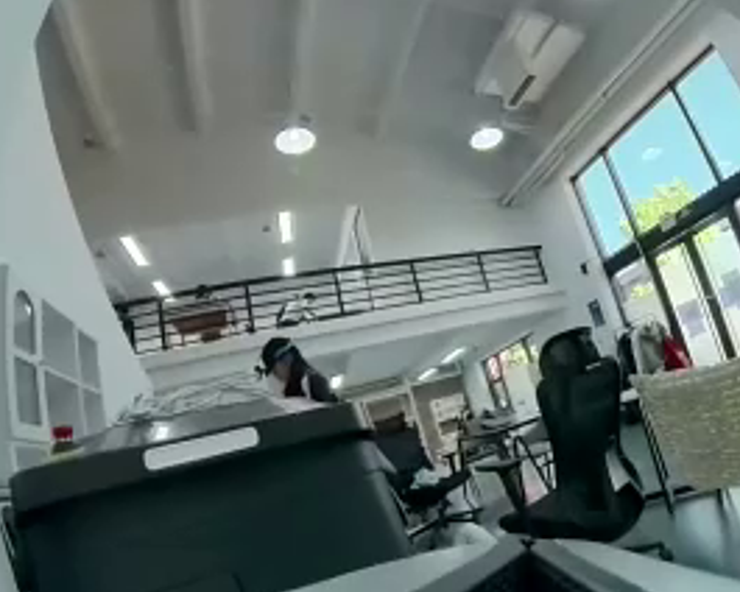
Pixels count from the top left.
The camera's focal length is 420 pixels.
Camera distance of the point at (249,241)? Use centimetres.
The depth is 618.5 centimetres.
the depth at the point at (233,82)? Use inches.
It's 210.0 inches away.
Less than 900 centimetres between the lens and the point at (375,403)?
Yes.
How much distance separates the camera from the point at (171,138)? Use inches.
Estimated at 228.3 inches.
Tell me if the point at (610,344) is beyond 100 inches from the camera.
Yes.
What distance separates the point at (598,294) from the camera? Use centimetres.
Around 585.3 centimetres.
